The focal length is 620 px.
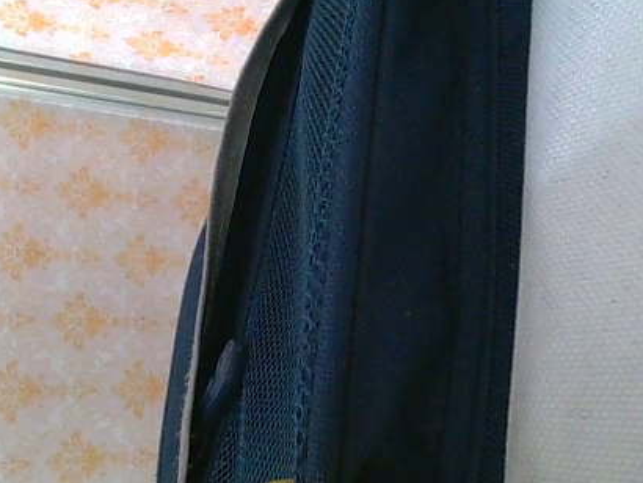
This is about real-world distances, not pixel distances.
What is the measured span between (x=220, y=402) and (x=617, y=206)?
3.01 inches

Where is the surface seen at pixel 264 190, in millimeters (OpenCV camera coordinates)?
(-11, -10, 122)

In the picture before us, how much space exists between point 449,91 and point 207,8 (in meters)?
0.55

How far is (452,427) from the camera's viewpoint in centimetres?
9.7

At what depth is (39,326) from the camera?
0.62 metres

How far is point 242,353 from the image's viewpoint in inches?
4.53

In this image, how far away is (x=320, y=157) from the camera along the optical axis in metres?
0.10

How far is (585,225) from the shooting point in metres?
0.09

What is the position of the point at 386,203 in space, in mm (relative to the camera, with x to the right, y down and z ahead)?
(10, -6, 98)

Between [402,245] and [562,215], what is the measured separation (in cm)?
2.5

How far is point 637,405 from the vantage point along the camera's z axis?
0.08 metres

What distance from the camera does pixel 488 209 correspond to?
10.9 cm

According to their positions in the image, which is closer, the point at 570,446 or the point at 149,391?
the point at 570,446

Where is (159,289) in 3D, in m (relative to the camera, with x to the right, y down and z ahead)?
(-0.181, 0.054, 0.684)

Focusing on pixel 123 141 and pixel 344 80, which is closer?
pixel 344 80

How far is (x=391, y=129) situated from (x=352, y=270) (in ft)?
0.09

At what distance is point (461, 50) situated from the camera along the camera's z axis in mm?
118

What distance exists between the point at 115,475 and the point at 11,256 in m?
0.25

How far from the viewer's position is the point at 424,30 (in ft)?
0.36

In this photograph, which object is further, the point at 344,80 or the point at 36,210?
the point at 36,210
